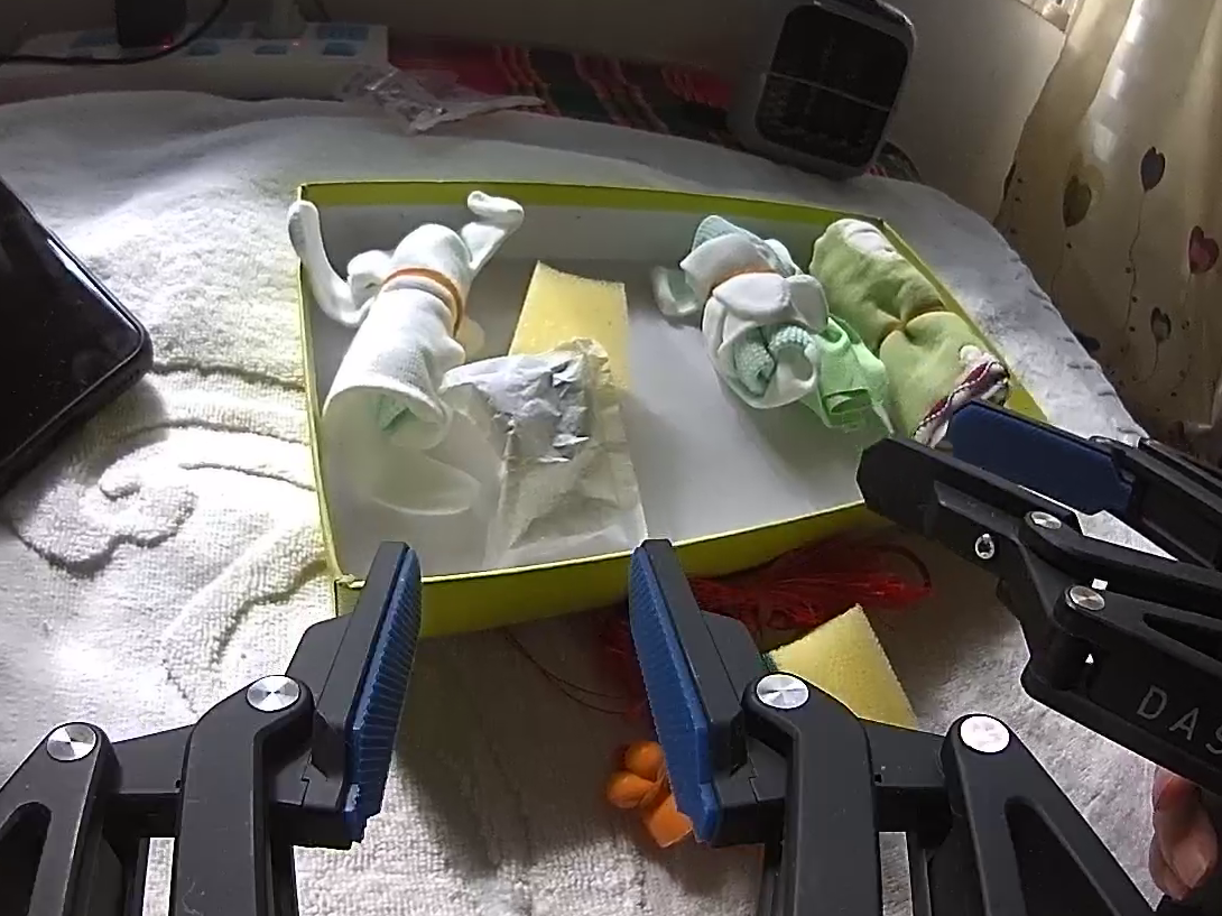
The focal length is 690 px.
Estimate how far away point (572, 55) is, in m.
0.496
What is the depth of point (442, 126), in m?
0.335
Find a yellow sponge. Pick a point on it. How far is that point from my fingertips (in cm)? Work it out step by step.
Where the fingertips would meet: pixel (519, 563), depth ≈ 13.1 cm
Yellow sponge: pixel (563, 305), depth ≈ 20.6 cm
Ahead = object depth - fingertip depth = 20.6 - 13.1 = 7.5 cm
Right of the fingertips ≈ 1.3 cm
Down from the fingertips ≈ -5.8 cm
Straight-line distance = √(ahead² + right² + down²) = √(7.5² + 1.3² + (-5.8)²) = 9.6 cm
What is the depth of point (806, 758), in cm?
6.5
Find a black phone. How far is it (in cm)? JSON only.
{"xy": [8, 341], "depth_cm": 17.8}
